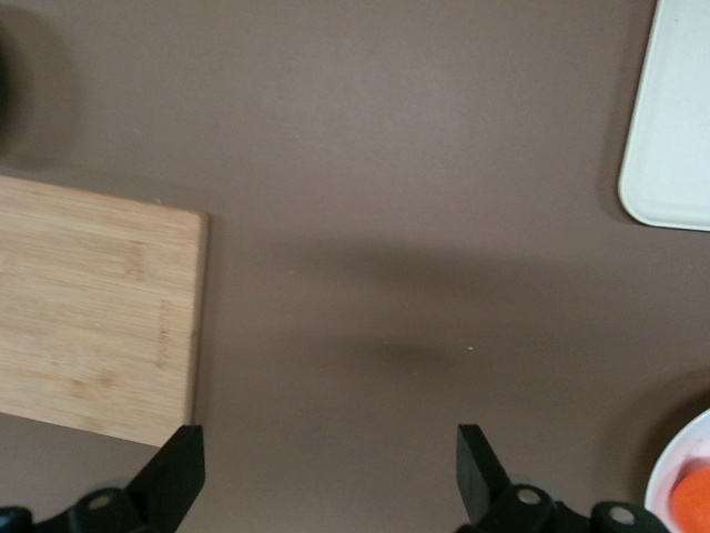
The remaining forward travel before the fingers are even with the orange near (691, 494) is 0.194 m.
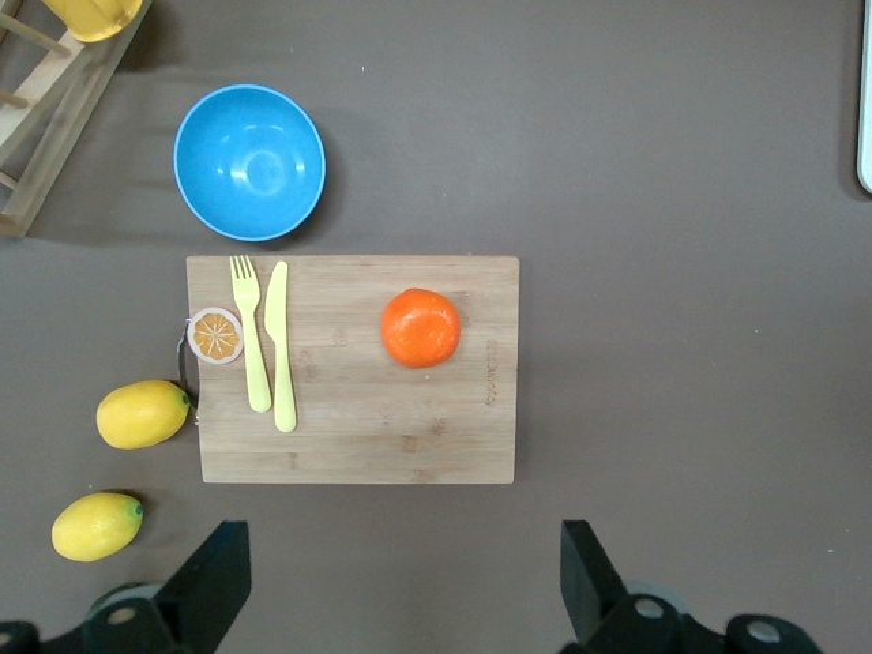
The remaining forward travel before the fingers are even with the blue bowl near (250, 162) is 0.359 m.
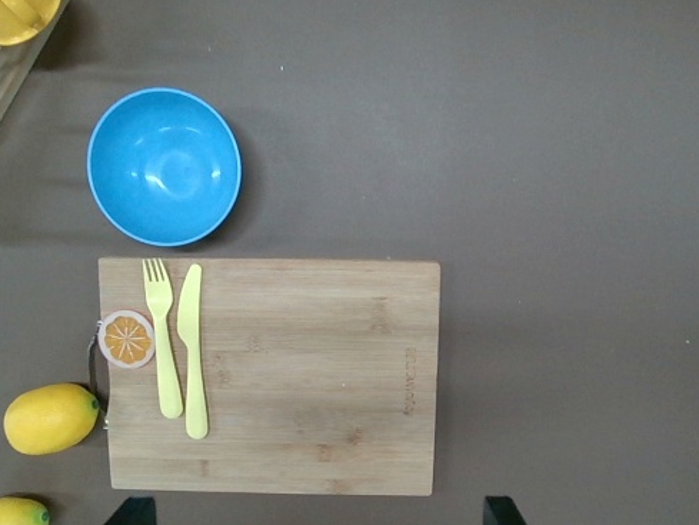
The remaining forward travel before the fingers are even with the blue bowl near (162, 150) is 0.366 m.
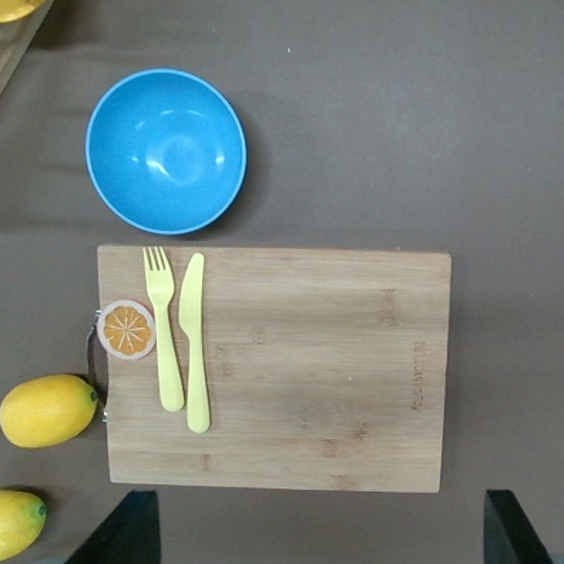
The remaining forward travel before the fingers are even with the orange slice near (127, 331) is 0.355 m.
